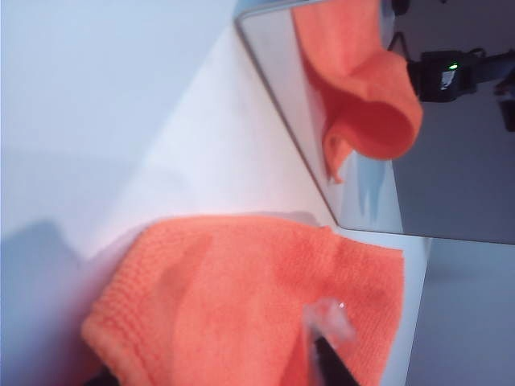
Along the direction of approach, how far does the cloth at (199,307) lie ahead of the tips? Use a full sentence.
Counting only the direction the gripper points, the cloth at (199,307) is ahead of the jaw tips by 0.034 m.
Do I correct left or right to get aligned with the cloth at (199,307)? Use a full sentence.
In this image, the cloth at (199,307) sits on the gripper's left.
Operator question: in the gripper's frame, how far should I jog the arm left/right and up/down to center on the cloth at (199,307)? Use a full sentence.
In the gripper's own frame, pointing the fingers straight at the cloth at (199,307) calls for a shift of 0.015 m to the left and 0.024 m down.
